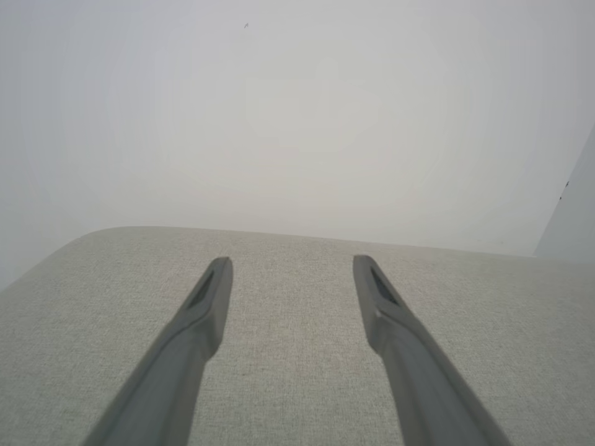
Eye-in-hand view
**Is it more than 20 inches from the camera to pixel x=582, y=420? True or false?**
false

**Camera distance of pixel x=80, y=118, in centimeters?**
60.8 centimeters

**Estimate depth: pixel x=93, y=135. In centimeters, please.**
62.5 centimeters

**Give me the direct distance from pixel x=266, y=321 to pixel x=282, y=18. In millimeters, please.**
510 millimeters

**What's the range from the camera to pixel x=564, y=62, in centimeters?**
58.4 centimeters

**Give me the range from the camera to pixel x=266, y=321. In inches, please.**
12.6 inches

